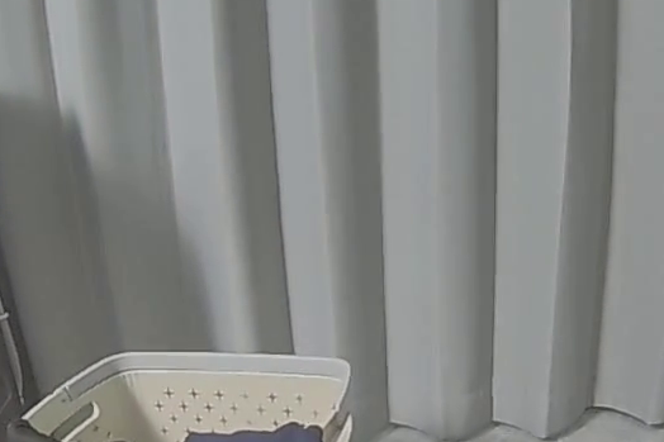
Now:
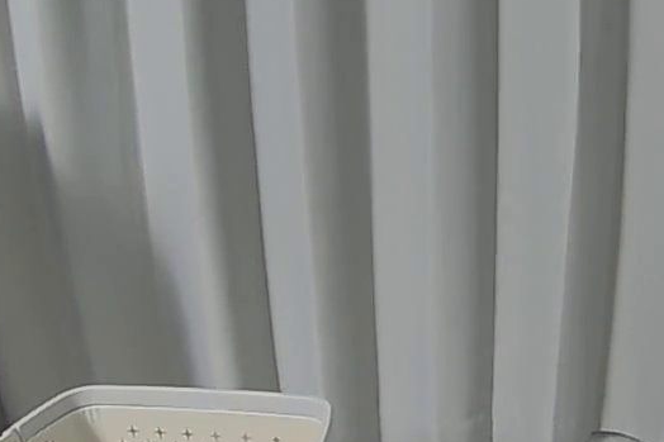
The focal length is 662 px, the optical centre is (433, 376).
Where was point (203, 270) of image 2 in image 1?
[227, 253]
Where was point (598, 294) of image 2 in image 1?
[590, 277]
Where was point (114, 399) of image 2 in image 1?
[151, 364]
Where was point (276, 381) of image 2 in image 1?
[296, 352]
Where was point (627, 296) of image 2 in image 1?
[617, 280]
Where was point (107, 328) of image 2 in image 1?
[136, 307]
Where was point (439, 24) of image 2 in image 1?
[444, 30]
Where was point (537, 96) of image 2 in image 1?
[533, 96]
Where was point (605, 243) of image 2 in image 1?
[595, 230]
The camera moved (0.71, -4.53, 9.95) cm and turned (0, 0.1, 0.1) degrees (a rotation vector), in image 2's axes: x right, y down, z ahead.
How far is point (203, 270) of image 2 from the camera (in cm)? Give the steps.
In image 1: (227, 253)
Lens distortion: too large to triangulate
Depth ≈ 103.2 cm
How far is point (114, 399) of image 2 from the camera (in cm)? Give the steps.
In image 1: (151, 364)
Lens distortion: too large to triangulate
Depth ≈ 78.8 cm
